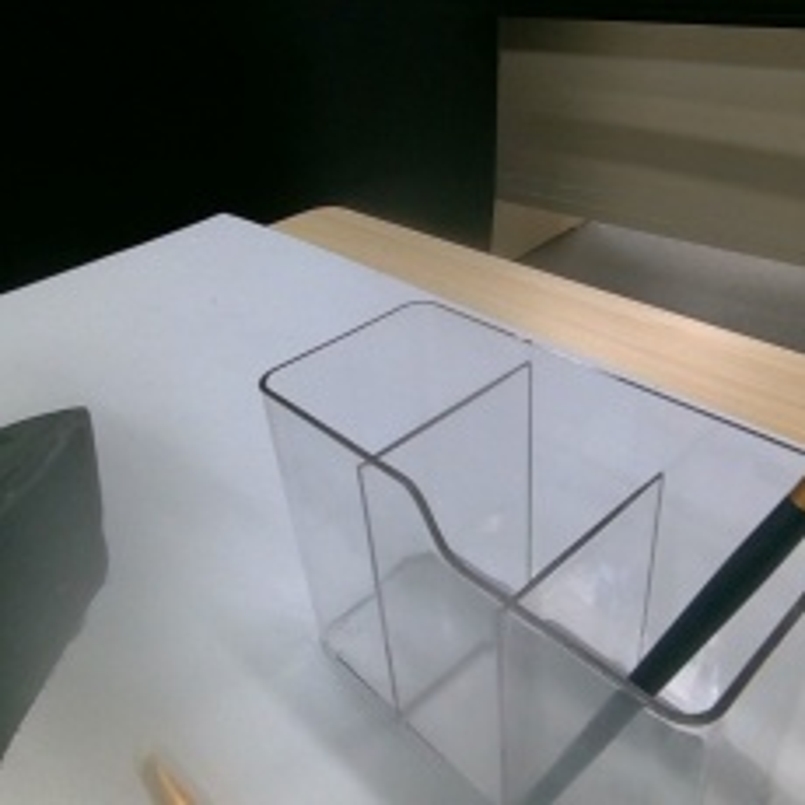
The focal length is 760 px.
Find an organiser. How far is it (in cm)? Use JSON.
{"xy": [526, 498], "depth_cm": 22.7}
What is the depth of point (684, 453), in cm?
17.5
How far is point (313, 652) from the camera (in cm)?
24.4
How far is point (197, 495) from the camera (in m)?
0.32
